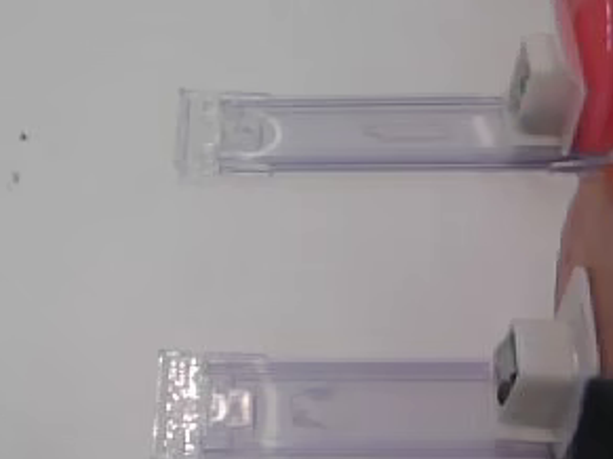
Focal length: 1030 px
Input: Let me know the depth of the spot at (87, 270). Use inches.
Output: 14.4 in
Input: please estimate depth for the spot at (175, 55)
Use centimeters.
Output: 42.2 cm
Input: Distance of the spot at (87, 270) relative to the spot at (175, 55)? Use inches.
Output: 4.2 in
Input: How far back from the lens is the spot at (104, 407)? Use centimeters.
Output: 33.6 cm
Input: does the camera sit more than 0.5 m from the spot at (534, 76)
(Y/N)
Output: N
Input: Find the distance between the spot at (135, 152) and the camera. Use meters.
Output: 0.394 m
